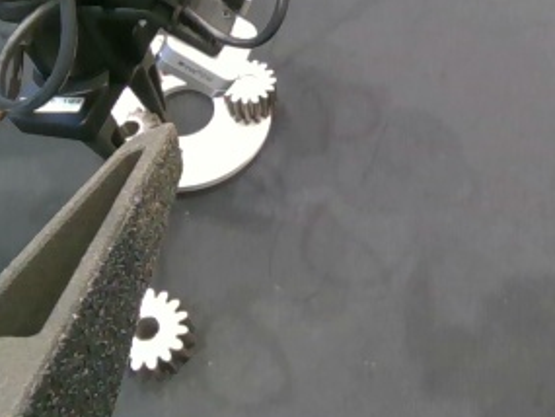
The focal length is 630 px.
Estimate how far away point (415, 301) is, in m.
0.445
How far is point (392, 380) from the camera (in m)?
0.417
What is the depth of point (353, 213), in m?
0.475
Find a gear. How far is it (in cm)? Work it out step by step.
Pixel: (162, 345)
Opposite edges: (154, 376), (172, 298)
Apparent span = sqrt((172 - 154)^2 + (376 - 298)^2) = 80 px
Physical span ≈ 4.9 cm
Distance = focal length * physical span / apparent span = 630 * 4.9 / 80 = 38.6 cm
